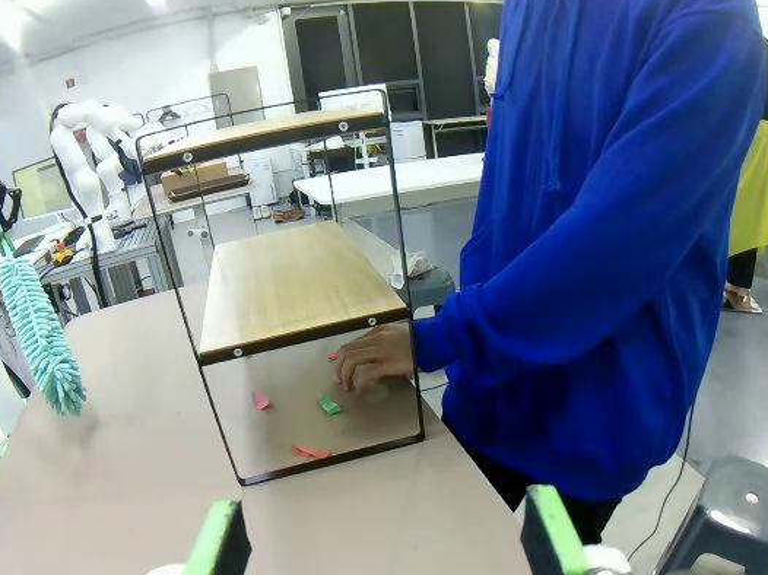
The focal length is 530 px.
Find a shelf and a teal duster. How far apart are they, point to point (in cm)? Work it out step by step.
Shelf: at (282, 283), depth ≈ 59.7 cm
Teal duster: at (38, 334), depth ≈ 64.7 cm
Difference in the image plane ≈ 37.1 cm
Depth difference = 64.7 - 59.7 = 5.0 cm
Total distance = sqrt(difference in the image plane^2 + depth difference^2) = sqrt(37.1^2 + 5.0^2) = 37.4 cm
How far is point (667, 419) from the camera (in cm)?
51.4
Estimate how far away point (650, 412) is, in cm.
50.4
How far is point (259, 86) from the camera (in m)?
5.76
